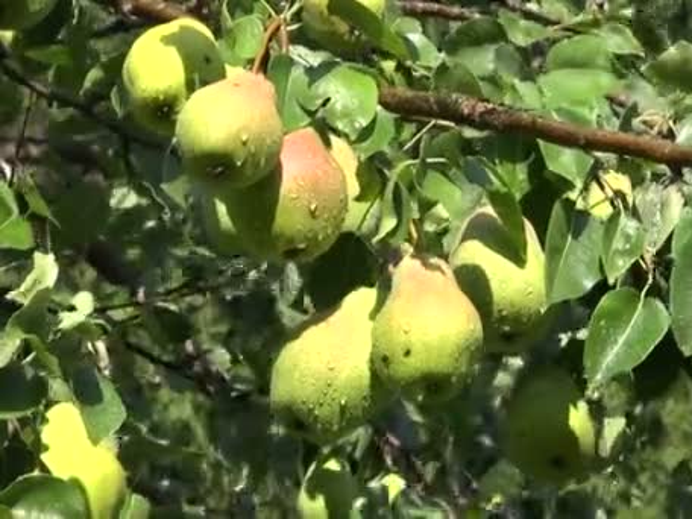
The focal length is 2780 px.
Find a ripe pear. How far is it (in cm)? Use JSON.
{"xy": [330, 372], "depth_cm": 153.0}
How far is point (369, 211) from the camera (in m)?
1.56
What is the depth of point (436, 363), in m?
1.49
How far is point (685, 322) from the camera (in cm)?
147.6
